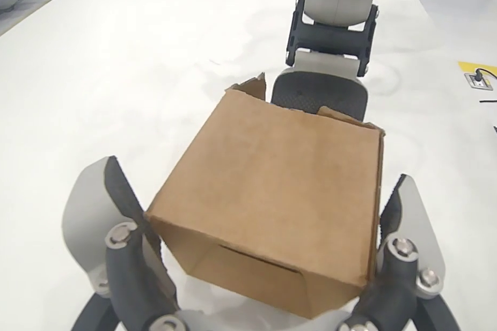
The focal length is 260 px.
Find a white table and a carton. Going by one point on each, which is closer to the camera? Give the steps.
White table: pixel (42, 119), depth ≈ 22.6 cm
Carton: pixel (283, 192), depth ≈ 9.4 cm
Depths: 9.4 < 22.6
Closer to the camera: carton
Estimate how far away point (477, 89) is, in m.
1.266
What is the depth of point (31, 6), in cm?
175.2
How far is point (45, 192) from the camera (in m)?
0.182
